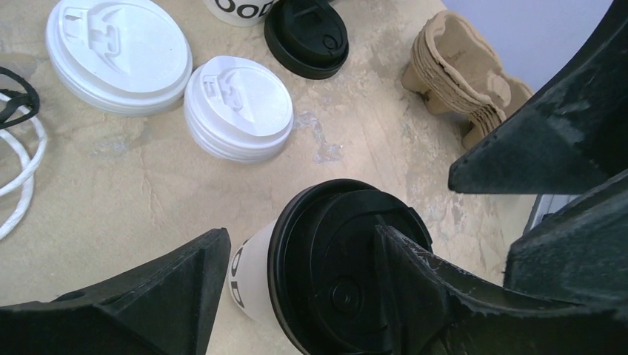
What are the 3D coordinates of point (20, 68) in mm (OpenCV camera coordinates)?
(-200, -75, 211)

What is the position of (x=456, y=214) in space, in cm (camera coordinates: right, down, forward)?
(15.6, 3.9, 35.8)

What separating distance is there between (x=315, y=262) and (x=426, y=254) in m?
0.044

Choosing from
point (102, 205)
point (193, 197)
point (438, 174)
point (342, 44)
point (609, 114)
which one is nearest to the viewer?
point (609, 114)

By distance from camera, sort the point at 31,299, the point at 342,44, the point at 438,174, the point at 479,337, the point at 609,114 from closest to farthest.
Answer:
1. the point at 479,337
2. the point at 609,114
3. the point at 31,299
4. the point at 342,44
5. the point at 438,174

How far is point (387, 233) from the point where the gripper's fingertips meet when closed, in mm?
39

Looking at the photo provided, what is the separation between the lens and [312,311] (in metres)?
0.125

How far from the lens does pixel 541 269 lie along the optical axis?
0.245 ft

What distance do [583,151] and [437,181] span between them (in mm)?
230

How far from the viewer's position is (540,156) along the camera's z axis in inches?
5.31

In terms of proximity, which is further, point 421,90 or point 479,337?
point 421,90

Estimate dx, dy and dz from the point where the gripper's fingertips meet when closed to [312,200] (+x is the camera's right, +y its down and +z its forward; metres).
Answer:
(0.005, -0.016, 0.001)

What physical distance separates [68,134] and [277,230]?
175 mm

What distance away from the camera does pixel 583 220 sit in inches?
2.76

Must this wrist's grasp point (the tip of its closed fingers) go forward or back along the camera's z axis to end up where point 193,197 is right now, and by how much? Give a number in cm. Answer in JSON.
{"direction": "forward", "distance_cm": 8.8}

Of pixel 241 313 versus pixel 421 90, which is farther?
pixel 421 90

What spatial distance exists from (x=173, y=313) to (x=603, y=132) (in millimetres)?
173

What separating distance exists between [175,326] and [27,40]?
0.245m

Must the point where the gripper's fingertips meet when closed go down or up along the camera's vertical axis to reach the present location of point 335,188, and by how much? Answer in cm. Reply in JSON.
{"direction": "up", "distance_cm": 2.1}

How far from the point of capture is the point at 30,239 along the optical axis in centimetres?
18.8

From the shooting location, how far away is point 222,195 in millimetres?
247

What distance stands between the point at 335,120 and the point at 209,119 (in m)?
0.131

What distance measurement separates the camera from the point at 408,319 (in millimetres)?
103

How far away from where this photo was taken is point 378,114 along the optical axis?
35.0 centimetres

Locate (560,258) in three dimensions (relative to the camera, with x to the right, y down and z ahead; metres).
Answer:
(0.056, 0.018, 0.073)

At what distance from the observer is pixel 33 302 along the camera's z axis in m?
0.064

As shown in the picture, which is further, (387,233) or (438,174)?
(438,174)
